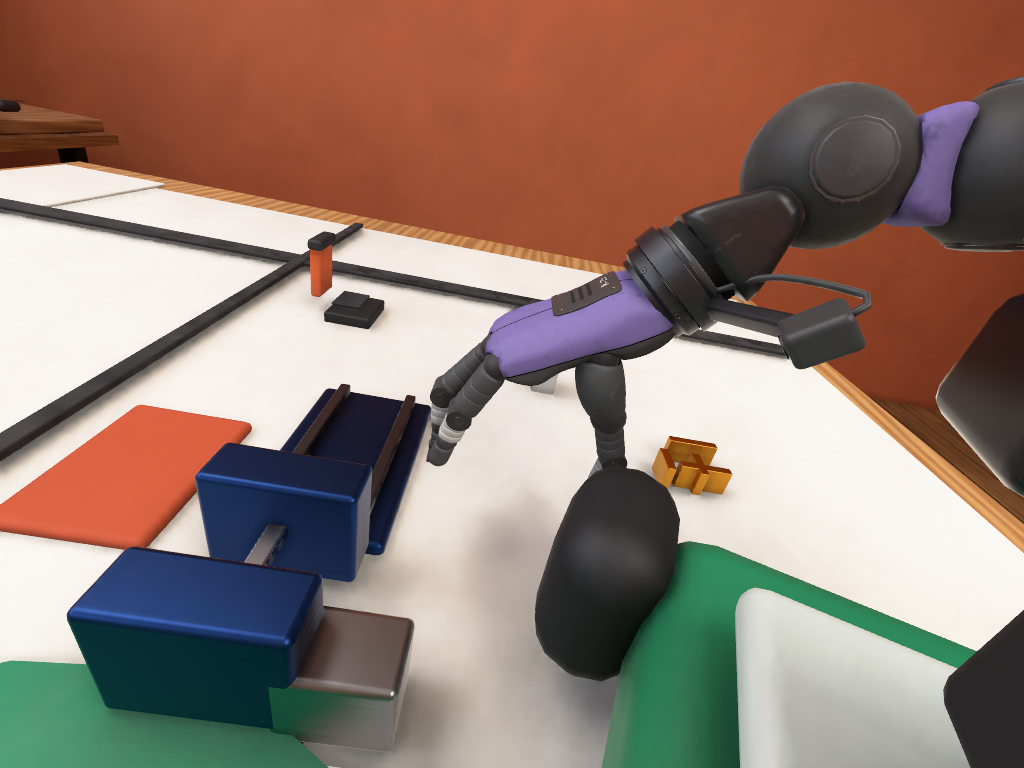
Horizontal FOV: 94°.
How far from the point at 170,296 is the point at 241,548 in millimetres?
478

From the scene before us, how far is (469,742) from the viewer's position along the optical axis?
9.59 inches

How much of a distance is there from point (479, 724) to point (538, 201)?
2454 mm

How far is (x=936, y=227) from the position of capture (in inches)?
9.10

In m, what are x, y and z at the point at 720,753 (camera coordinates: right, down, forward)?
(0.066, 0.117, 0.150)

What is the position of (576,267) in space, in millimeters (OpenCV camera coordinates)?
(156, -282, 1151)

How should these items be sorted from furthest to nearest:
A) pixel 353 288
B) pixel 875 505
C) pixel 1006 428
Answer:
pixel 353 288, pixel 875 505, pixel 1006 428

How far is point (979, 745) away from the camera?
91mm

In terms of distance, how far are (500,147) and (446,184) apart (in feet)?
1.060

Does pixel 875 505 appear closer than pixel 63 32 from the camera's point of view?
Yes

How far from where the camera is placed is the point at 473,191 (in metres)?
2.419

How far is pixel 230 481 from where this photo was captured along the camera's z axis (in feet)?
0.857

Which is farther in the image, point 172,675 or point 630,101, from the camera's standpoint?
point 630,101

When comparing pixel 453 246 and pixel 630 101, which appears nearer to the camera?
pixel 453 246

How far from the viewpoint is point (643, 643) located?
0.201m

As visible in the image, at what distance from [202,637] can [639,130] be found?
2557 millimetres

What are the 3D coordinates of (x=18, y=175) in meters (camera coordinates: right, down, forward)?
(-0.958, -0.405, 0.923)

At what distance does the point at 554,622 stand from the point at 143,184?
1272 millimetres

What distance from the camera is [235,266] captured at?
0.740 meters

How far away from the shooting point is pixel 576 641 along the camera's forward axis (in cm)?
22.4

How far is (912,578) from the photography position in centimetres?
40.9

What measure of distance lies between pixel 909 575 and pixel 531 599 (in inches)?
13.52

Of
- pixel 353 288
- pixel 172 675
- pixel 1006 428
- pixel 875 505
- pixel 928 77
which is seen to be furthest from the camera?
pixel 928 77
